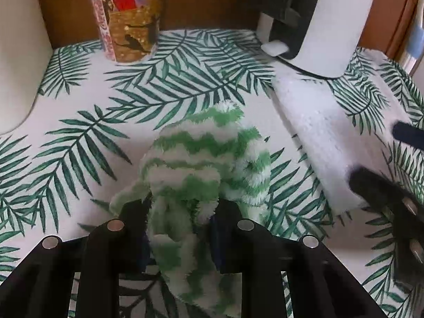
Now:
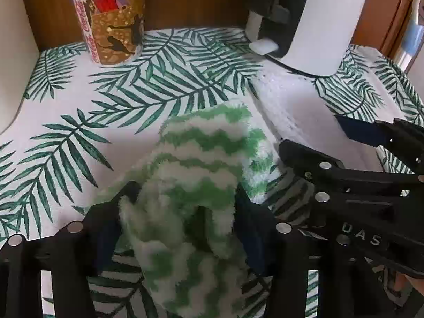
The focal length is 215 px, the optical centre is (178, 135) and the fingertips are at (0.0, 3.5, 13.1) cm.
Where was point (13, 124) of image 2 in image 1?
[27, 119]
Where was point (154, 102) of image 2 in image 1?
[171, 100]
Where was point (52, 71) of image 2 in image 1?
[67, 68]
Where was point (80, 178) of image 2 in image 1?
[99, 171]
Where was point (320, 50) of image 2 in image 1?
[329, 52]
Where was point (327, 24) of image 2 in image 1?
[335, 27]
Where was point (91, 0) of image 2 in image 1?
out of view
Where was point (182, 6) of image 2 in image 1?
[196, 7]
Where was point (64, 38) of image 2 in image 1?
[79, 36]
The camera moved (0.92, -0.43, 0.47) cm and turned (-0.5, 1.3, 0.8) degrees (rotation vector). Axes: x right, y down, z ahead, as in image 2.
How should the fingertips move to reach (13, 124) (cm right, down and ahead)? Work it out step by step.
Match in image 1: (27, 119)
Lens distortion: too large to triangulate
Estimated depth ~ 15.8 cm
Right of the camera ~ -15.6 cm
Down from the camera ~ -1.0 cm
Offset = (right, down, depth) - fingertips = (-15.6, -1.0, 15.8) - (0.0, 3.5, 13.1) = (-15.6, -4.5, 2.7) cm
Would closing now pinch that exact spot? no
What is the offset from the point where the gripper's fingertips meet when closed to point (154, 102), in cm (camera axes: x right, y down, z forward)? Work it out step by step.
Match in image 1: (171, 100)
Lens distortion: small
Without the rotation = (171, 100) rotated by (0.5, -1.3, -0.8) degrees = (166, 98)
Disparity in x = 166 - 154 = 12 px
Pixels from centre = 166 - 178 = -12 px
Depth = (focal length * move right - pixels from centre * move ahead) / disparity = (215 * 0.92 - (-12) * 0.47) / 12 = (197.8 - (-5.64)) / 12 = 203.44 / 12 = 17.0 cm
Right of the camera = (x - centre x) * depth / focal length = (154 - 178) * 17.0 / 215 = -1.9 cm
Down from the camera = (y - centre y) * depth / focal length = (102 - 135) * 17.0 / 215 = -2.6 cm
Offset = (right, down, depth) - fingertips = (-1.9, -2.6, 17.0) - (0.0, 3.5, 13.1) = (-1.9, -6.1, 3.9) cm
Would closing now pinch that exact spot? no
